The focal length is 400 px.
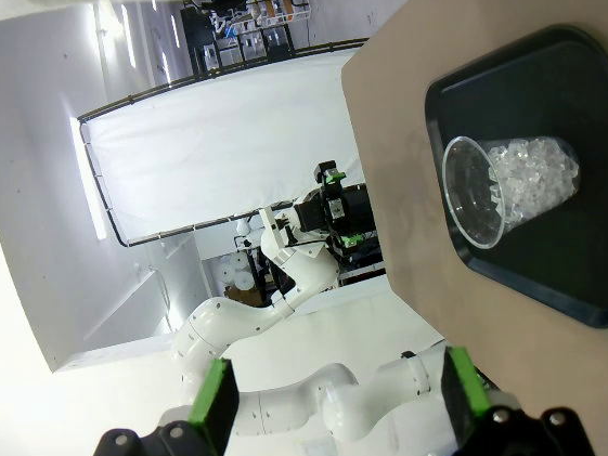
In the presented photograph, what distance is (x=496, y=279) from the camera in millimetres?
532

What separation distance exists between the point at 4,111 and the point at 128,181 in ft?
3.41

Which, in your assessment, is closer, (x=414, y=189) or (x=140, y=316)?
(x=414, y=189)

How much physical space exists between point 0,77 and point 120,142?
41.07 inches

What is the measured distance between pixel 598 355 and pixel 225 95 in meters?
2.49

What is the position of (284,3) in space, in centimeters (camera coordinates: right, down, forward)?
(-23.5, -276.0, 432.9)

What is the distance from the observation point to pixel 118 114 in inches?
94.62

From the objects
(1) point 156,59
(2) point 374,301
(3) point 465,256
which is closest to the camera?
(3) point 465,256

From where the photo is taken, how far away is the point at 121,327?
288.7cm

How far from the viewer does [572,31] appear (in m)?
0.24

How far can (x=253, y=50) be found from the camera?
509.5cm

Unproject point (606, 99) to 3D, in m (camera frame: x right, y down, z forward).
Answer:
(0.239, -0.105, 0.236)

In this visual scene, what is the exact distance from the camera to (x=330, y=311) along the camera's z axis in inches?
61.76

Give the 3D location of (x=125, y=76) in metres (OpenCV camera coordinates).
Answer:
(-2.012, -1.731, 3.942)

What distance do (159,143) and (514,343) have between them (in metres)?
2.45

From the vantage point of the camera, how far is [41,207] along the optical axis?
2.27 m

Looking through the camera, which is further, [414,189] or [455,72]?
[414,189]

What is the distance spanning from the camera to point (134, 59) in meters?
4.29

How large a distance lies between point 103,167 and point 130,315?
1.31 meters

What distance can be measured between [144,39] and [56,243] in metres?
3.44

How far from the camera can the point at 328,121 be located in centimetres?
254.1

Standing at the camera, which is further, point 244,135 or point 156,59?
point 156,59

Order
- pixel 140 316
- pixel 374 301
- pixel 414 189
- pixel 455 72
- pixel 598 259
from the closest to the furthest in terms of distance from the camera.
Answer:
pixel 598 259, pixel 455 72, pixel 414 189, pixel 374 301, pixel 140 316
